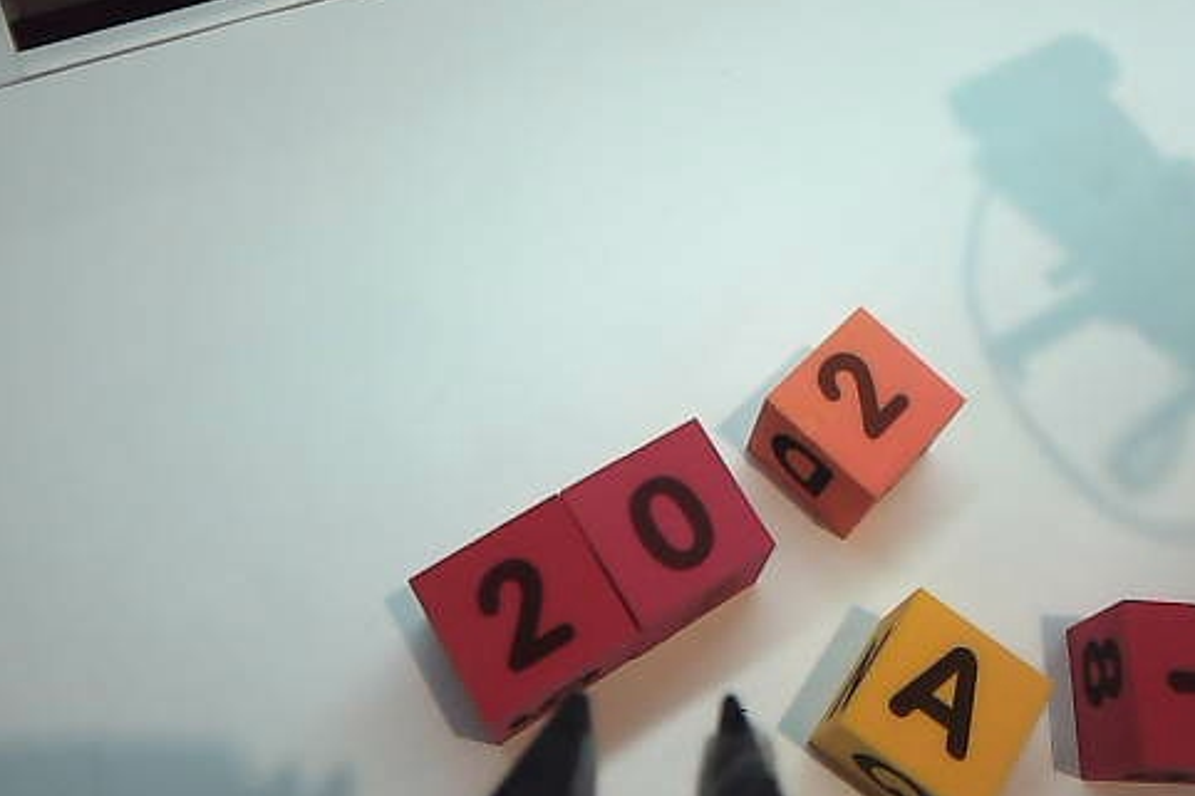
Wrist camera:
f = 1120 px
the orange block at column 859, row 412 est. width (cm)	7.1
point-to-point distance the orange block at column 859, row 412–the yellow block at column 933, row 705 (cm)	9.5
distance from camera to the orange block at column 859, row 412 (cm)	38.2
